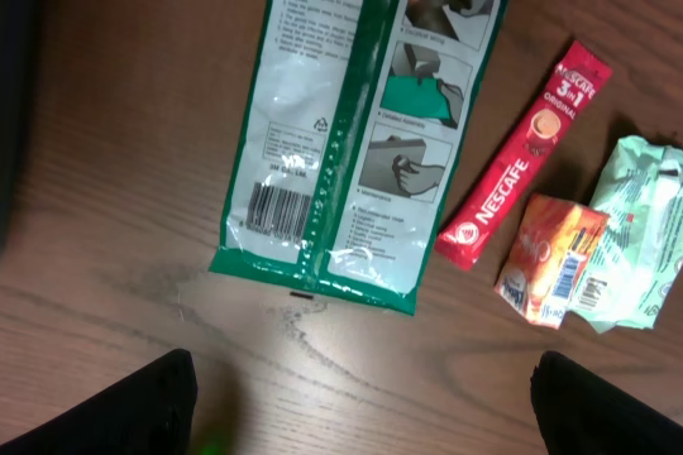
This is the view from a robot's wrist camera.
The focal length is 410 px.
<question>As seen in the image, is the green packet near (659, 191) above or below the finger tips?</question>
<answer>Above</answer>
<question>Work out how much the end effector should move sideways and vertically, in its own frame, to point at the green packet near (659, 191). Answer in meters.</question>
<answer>0.190 right and 0.021 down</answer>
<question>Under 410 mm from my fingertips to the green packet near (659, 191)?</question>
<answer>Yes</answer>
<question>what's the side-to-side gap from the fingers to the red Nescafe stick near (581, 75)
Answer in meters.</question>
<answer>0.136 right</answer>
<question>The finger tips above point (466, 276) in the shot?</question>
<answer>No</answer>
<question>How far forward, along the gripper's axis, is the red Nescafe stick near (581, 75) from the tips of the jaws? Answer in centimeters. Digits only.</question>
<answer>19.8</answer>
